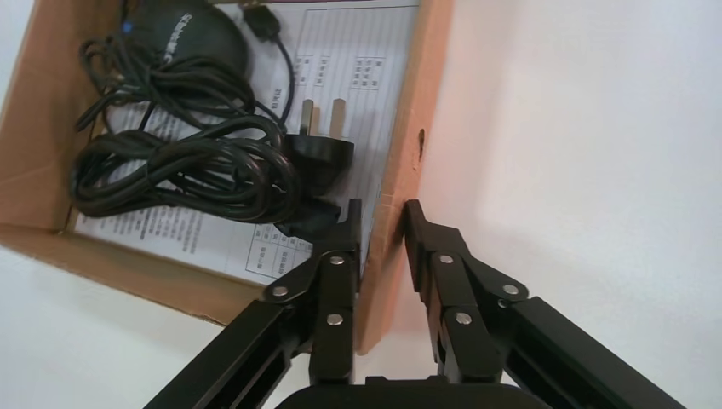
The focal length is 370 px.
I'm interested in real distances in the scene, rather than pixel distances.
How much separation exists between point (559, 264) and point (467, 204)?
47mm

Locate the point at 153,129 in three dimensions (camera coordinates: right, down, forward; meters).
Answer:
(-0.124, -0.047, 0.218)

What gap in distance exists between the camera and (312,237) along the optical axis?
0.166 metres

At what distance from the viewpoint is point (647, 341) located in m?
0.149

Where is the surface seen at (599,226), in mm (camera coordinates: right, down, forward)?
(100, 7, 156)

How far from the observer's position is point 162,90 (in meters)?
0.196

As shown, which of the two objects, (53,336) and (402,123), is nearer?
(402,123)

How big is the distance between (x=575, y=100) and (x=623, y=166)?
0.035m

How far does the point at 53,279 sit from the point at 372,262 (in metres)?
0.239

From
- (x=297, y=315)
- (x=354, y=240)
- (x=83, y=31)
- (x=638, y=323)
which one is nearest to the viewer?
(x=297, y=315)

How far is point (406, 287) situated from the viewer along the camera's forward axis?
0.574ft

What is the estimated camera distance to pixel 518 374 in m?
0.091

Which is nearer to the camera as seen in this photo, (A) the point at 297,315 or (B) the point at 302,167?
(A) the point at 297,315

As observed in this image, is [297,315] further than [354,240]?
No

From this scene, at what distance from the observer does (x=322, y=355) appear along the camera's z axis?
0.077 metres

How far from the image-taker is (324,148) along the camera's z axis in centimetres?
16.7

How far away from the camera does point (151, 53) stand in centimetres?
19.8

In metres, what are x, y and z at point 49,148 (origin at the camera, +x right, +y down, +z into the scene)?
(-0.190, -0.036, 0.223)

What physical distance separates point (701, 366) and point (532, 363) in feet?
0.368

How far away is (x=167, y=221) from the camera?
0.663 ft

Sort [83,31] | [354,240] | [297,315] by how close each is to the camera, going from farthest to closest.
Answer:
[83,31]
[354,240]
[297,315]

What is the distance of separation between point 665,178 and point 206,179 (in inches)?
7.71

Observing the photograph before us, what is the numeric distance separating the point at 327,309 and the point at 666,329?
0.144 m
